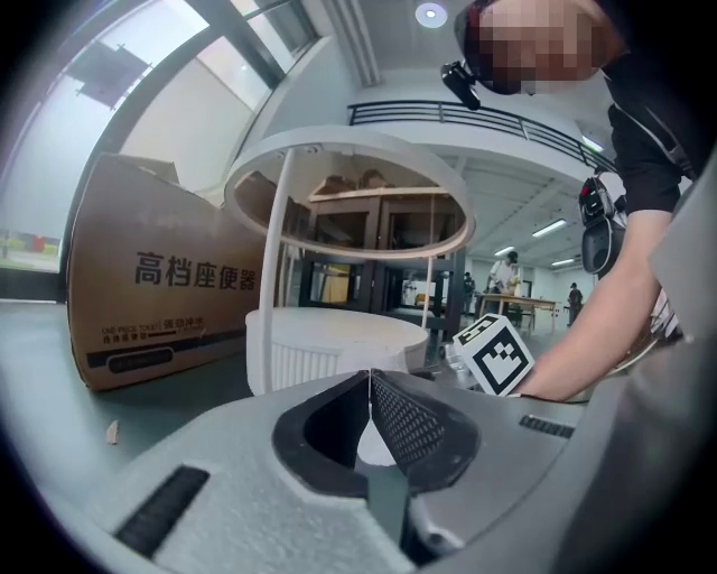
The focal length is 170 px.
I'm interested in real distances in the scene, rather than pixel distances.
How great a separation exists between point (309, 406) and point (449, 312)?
722 mm

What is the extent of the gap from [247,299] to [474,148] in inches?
118.92

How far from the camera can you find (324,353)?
224 mm

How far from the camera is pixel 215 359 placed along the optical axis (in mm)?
421

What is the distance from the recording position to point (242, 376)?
38.2 cm

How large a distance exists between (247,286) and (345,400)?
24.87 inches

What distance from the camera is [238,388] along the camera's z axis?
32.3 centimetres

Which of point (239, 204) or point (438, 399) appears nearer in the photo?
point (438, 399)

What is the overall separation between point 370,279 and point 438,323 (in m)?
0.355

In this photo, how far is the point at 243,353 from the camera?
0.523 metres

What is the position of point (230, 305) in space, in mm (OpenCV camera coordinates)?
(-452, 59, 484)

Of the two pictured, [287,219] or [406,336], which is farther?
[287,219]

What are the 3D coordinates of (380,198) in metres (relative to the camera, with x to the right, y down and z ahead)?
(0.077, -0.436, 0.775)

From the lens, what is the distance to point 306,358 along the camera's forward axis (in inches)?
8.85

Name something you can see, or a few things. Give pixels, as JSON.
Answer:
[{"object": "cardboard box", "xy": [147, 297]}]

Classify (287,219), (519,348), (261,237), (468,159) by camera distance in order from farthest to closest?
(468,159)
(287,219)
(261,237)
(519,348)

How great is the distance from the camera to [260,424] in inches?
1.93

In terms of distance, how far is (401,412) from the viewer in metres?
0.074
